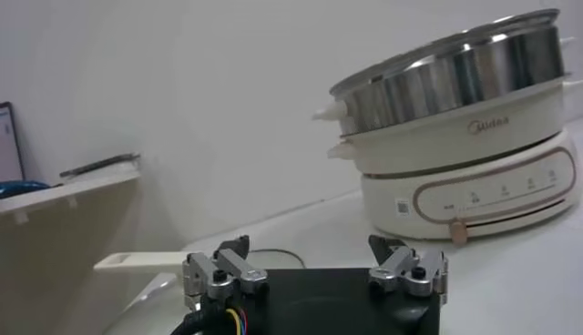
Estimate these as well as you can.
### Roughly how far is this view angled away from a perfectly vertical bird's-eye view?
84°

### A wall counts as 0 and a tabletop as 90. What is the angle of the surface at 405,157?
2°

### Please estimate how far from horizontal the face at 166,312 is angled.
0°

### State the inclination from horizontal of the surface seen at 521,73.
87°

